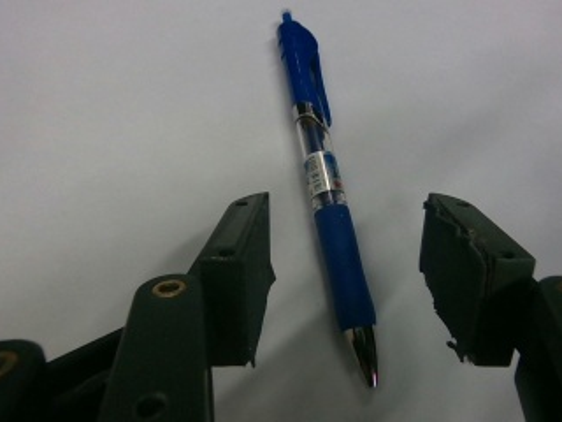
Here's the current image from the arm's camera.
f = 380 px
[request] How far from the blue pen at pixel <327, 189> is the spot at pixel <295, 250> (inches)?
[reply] 0.9 in
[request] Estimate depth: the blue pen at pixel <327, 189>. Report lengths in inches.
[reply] 4.9 in
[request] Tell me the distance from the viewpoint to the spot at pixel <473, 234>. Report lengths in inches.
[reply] 3.0 in
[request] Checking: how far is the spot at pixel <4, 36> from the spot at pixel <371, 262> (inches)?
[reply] 6.4 in
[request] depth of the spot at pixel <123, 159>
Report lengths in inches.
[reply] 5.3 in
